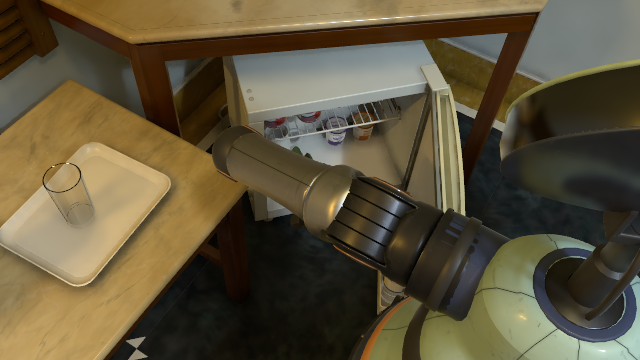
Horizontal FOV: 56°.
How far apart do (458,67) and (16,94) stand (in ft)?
4.479

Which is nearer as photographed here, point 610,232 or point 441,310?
point 610,232

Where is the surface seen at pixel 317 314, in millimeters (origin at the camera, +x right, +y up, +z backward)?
(-6, -349, -1568)

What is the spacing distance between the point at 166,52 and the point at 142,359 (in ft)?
2.525

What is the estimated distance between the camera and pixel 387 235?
69.4 centimetres

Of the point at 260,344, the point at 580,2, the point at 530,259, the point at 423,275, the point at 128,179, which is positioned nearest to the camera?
the point at 530,259

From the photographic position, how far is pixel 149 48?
113.3 cm

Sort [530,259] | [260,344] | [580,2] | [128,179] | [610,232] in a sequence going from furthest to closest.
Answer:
1. [580,2]
2. [260,344]
3. [128,179]
4. [530,259]
5. [610,232]

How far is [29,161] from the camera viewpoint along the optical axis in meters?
1.180

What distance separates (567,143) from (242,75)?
1.095 metres

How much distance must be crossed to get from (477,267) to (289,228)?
3.585ft

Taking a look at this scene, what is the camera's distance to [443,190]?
1.230m

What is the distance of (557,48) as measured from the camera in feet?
5.968

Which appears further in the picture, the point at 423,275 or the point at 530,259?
the point at 423,275

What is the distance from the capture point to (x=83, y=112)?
1259 mm

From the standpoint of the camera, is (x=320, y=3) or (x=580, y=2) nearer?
(x=320, y=3)

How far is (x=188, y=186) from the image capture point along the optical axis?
116.4cm

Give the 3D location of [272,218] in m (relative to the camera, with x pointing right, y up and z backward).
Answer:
(-0.136, -0.110, -1.727)

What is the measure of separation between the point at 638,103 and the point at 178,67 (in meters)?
1.603

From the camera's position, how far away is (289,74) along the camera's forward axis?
55.05 inches

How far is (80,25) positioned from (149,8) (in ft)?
0.474

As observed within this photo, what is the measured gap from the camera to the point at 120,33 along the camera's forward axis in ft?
3.666

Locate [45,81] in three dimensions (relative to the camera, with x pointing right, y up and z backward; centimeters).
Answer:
(-61.5, 22.1, -135.4)
